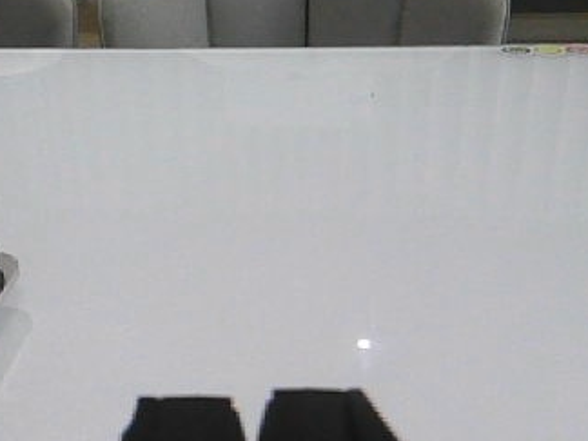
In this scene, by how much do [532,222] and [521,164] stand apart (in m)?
0.09

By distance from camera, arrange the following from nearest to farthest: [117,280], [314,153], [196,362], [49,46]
[196,362], [117,280], [314,153], [49,46]

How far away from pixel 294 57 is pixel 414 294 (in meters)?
0.41

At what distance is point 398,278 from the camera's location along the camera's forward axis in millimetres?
500

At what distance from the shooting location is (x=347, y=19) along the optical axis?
1.14 m

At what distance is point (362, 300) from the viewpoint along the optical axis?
47.9 centimetres

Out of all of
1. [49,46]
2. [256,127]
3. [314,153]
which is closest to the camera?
[314,153]

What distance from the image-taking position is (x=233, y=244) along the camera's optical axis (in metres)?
0.53

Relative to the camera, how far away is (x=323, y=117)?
2.344 ft

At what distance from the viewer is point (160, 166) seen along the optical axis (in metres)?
0.63

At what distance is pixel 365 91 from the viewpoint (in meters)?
0.76

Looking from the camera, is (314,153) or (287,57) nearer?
(314,153)

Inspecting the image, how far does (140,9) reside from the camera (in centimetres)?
108.1

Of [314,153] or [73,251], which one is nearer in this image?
[73,251]

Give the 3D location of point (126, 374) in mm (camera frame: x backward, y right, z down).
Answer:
(-419, -80, 73)

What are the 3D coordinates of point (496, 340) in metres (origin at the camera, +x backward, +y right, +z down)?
(-0.449, 0.099, 0.059)

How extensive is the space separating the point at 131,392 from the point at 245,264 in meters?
0.13

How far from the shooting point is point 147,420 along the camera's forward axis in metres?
0.11

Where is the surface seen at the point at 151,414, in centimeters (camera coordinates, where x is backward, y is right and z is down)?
(-11.4, -1.8, 2.5)

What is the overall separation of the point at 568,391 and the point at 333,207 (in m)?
0.20

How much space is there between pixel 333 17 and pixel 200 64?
0.36m

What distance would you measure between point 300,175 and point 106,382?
0.816ft

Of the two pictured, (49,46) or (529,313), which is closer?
(529,313)
